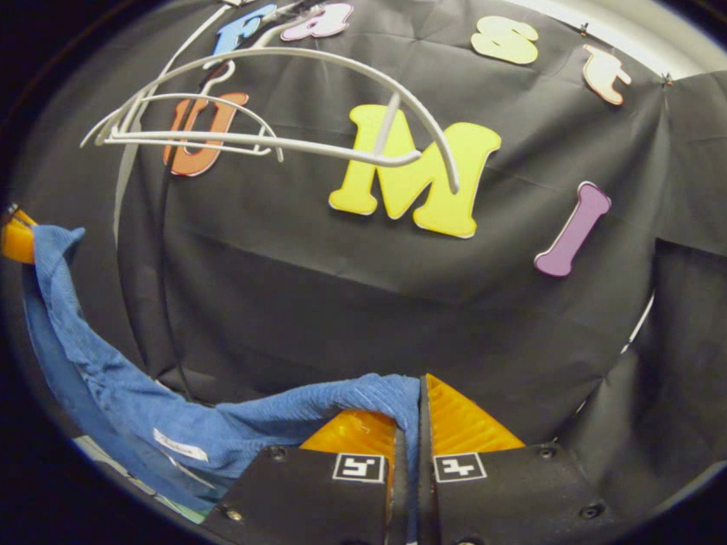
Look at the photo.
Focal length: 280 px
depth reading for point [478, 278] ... 610mm
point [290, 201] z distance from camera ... 633mm
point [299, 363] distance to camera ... 763mm
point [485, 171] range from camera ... 531mm
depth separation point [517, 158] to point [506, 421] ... 210mm
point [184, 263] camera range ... 698mm
